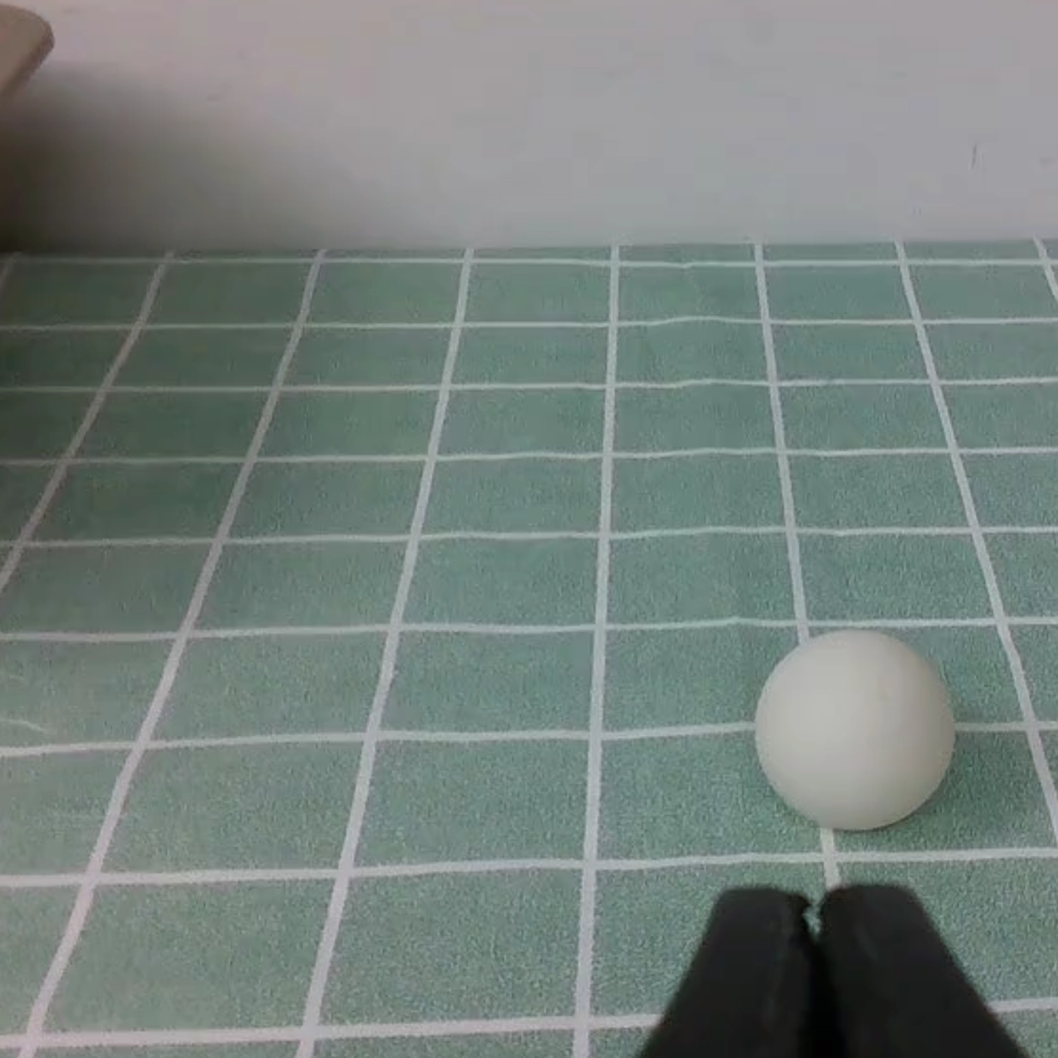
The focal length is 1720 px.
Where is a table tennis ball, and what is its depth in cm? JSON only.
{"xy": [855, 712], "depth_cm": 34.0}
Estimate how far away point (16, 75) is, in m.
0.458
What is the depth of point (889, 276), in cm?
57.7
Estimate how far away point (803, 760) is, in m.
0.345
